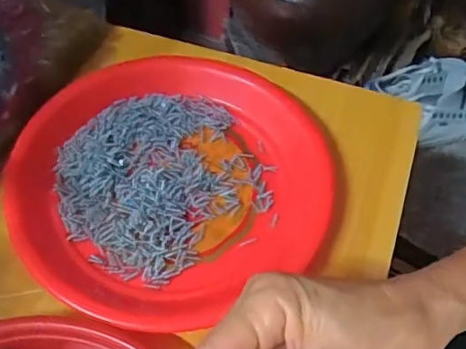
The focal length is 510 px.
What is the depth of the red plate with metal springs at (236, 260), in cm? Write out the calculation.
Endpoints: (4, 191), (335, 191)
Physical size: about 24.4 cm
Size in pixels = 335 - 4 = 331 px
Distance from the camera = focal length * physical size / size in pixels = 510 * 24.4 / 331 = 37.6 cm
